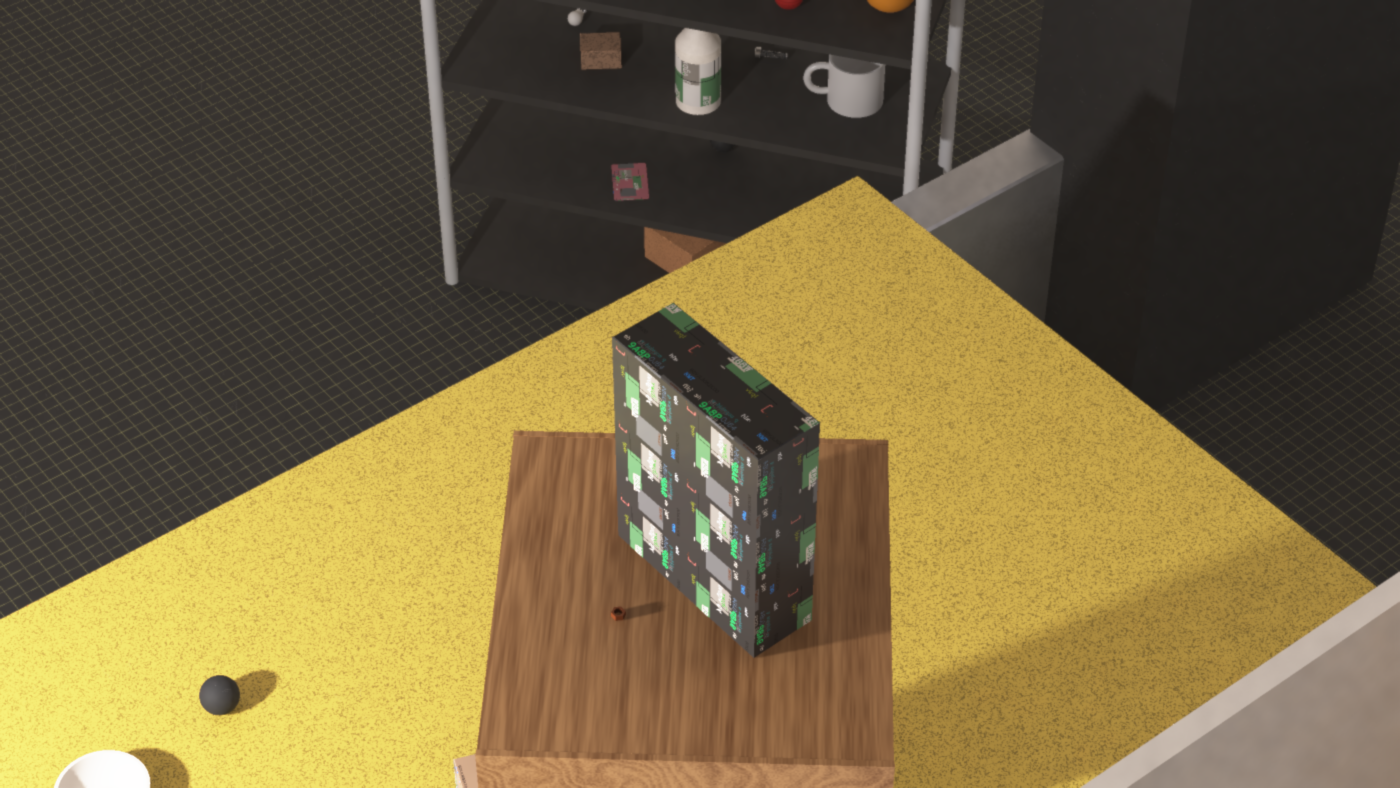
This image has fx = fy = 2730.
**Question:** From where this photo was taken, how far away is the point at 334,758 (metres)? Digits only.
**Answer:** 2.6

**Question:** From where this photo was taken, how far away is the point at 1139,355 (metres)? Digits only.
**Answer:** 4.0

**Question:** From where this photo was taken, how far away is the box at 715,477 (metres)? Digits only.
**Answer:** 1.9

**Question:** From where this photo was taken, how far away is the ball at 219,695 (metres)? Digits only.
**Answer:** 2.7

